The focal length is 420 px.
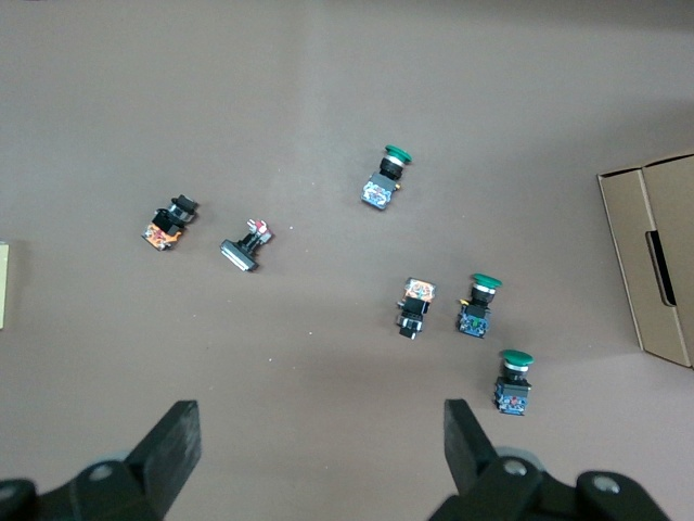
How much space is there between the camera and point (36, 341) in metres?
0.596

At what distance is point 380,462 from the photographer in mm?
579

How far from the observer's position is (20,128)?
58.1 cm

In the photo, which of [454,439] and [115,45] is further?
[115,45]

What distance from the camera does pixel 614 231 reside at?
542 mm

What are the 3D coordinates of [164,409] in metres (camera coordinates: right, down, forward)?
(-0.263, 0.209, 0.592)

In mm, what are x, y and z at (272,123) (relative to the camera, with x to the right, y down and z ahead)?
(-103, -186, 562)

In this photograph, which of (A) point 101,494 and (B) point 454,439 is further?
(B) point 454,439

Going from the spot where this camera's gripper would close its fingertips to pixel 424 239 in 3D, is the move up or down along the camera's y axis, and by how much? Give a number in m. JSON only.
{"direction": "up", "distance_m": 0.090}

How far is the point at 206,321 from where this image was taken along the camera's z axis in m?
0.581

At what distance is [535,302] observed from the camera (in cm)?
55.6

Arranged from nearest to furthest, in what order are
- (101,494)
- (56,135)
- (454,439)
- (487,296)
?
(101,494), (454,439), (487,296), (56,135)

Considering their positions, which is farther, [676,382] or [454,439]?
[676,382]

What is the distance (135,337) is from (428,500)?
0.470 m

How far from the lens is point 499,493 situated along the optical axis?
96mm

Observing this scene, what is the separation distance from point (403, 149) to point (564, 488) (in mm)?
495

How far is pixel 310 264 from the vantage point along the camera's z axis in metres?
0.569

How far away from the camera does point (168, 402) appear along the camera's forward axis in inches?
23.26

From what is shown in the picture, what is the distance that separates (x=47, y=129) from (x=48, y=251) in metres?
0.169

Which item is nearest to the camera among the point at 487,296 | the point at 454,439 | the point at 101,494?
the point at 101,494

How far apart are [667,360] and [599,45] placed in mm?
423

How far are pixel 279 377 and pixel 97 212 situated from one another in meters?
0.343

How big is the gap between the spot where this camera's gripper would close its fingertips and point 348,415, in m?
0.441

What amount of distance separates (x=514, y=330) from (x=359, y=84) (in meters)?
0.387

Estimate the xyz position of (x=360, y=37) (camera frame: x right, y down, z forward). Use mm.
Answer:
(14, -296, 550)

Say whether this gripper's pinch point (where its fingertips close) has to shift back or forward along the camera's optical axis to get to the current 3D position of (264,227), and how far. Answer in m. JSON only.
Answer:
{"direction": "forward", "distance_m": 0.390}

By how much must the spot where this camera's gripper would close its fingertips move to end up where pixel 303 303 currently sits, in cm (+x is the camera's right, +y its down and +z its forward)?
(-5.2, -0.4, 40.9)
